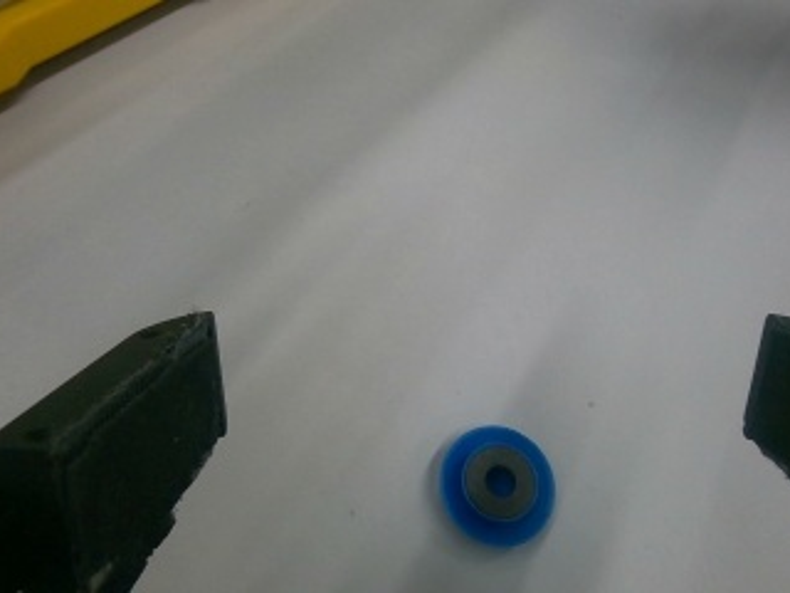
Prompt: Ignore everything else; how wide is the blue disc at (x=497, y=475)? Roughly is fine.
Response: 3 cm

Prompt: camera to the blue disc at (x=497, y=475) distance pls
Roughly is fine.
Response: 14 cm

